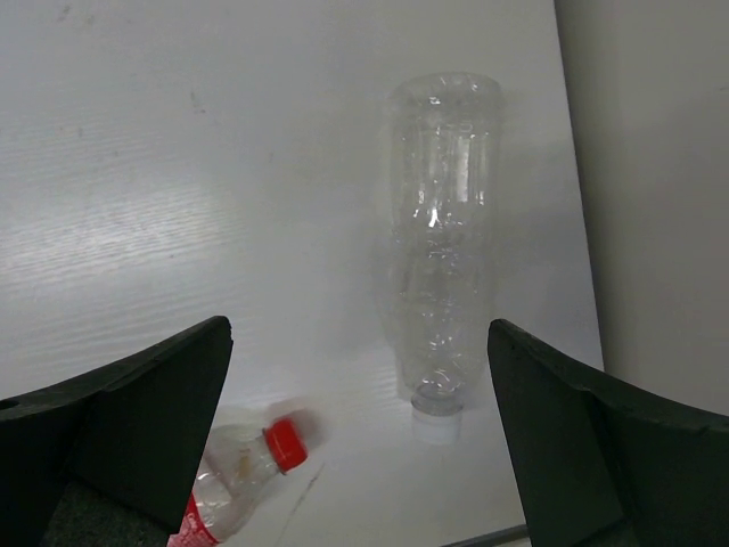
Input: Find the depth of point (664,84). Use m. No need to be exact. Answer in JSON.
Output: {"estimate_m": 0.24}
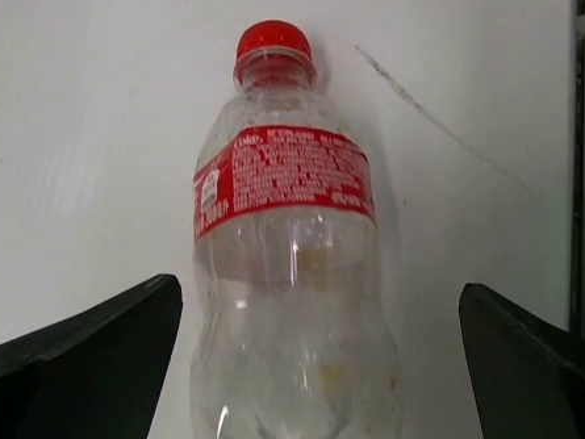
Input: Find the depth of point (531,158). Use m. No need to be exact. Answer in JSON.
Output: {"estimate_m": 0.19}
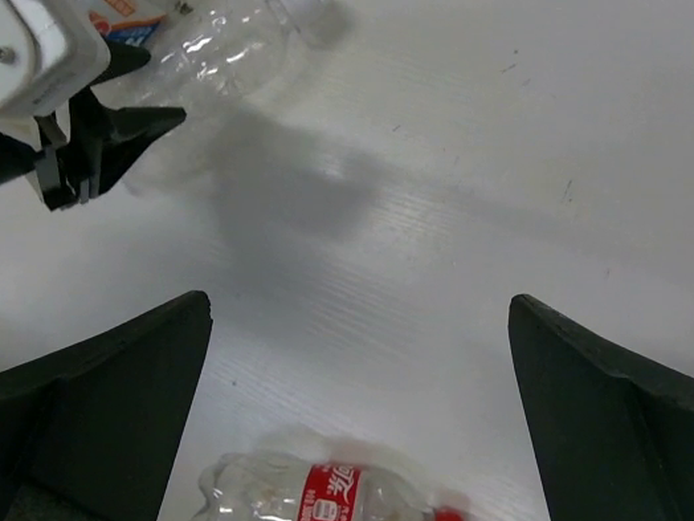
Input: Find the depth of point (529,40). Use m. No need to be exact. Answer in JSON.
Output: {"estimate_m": 0.31}
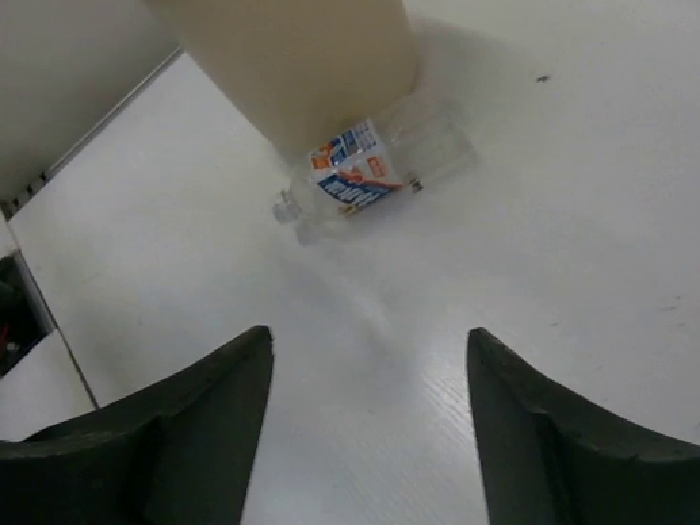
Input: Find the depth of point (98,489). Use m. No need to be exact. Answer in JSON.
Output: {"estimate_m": 0.06}
